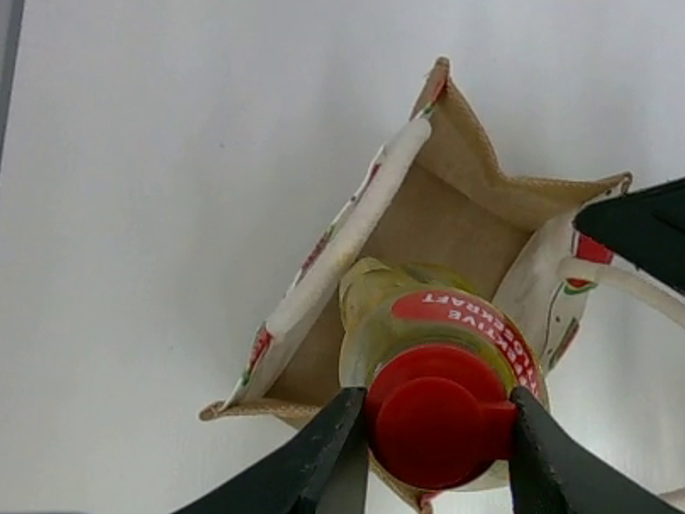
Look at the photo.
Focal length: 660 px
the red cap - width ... 0.029m.
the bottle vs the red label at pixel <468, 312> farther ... The red label.
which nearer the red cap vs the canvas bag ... The red cap.
